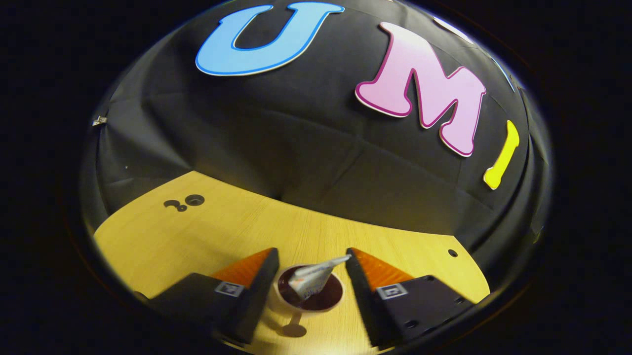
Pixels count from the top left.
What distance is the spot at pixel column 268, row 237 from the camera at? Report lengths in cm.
Approximately 29.7cm.
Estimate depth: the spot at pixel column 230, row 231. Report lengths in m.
Approximately 0.272m.
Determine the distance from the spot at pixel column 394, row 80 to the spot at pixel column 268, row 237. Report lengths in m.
Approximately 0.427m.
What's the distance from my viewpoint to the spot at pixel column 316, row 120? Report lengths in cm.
Approximately 27.6cm.
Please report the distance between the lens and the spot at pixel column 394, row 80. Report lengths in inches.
Approximately 8.0in.
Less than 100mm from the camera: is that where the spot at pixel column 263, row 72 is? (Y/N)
N.
